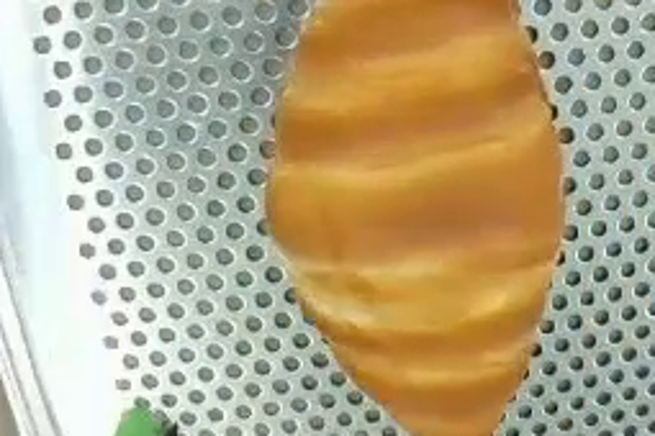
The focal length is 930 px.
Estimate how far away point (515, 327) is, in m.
0.216
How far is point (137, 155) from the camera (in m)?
0.230
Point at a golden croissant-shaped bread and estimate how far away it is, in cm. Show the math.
Pixel: (414, 178)
Edges: (273, 161), (561, 161)
Apparent size = 561 - 273 = 288 px
Real size: about 6.5 cm
Depth = focal length * real size / apparent size = 930 * 6.5 / 288 = 21.0 cm
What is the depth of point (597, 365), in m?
0.269
